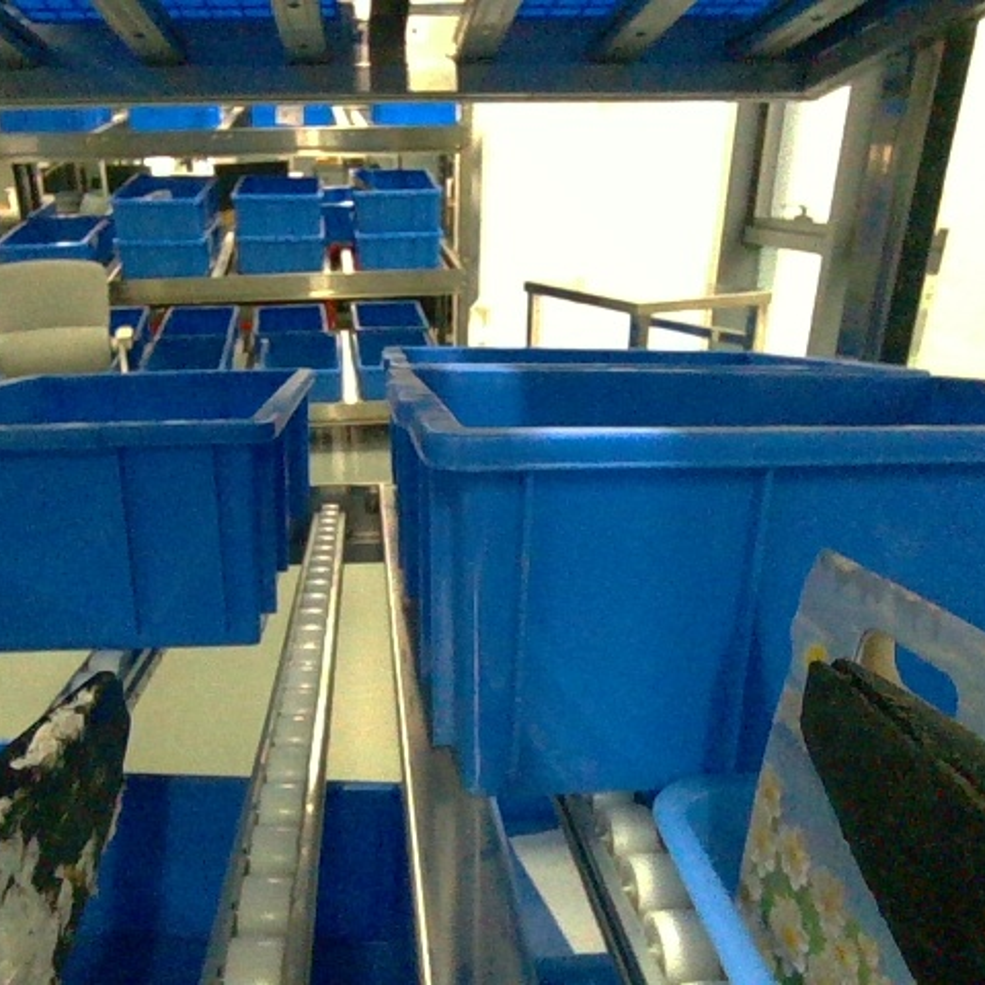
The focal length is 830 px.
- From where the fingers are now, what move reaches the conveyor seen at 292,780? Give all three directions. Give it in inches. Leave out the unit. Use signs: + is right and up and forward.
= [-2.7, -11.3, 9.4]
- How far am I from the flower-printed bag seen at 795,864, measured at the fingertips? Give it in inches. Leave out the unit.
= 9.7
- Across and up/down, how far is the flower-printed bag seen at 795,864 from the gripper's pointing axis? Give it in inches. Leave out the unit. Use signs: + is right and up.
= [5.1, -7.2]
